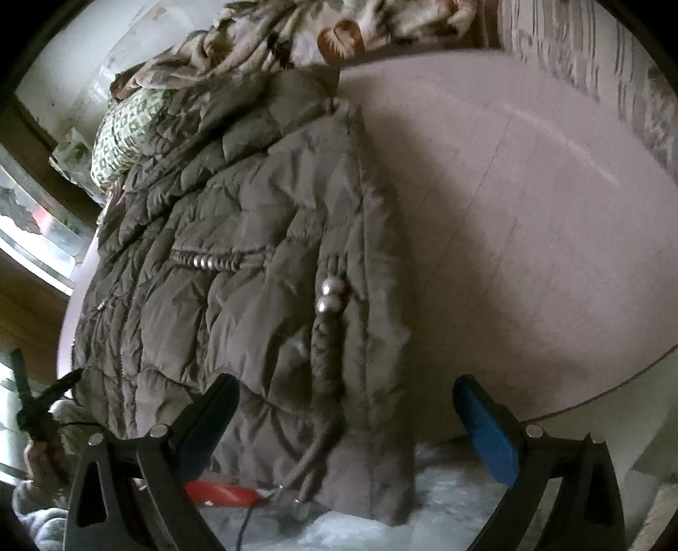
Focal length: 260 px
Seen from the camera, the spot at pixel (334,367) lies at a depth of 0.110 m.
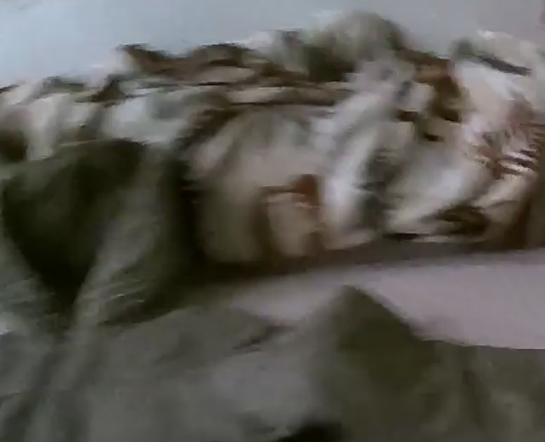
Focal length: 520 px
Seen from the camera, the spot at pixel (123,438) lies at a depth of 0.395 m.
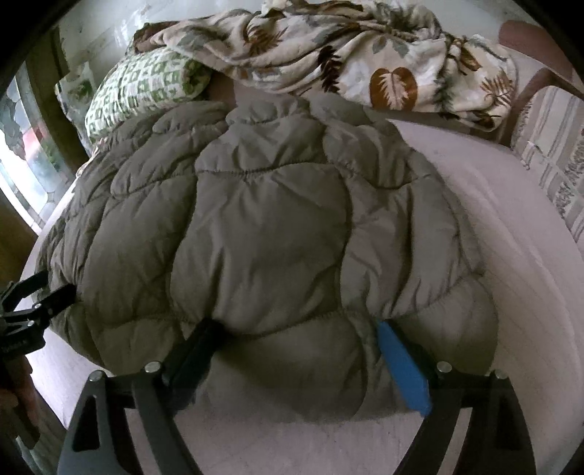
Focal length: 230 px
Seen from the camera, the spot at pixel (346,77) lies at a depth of 0.365 m.
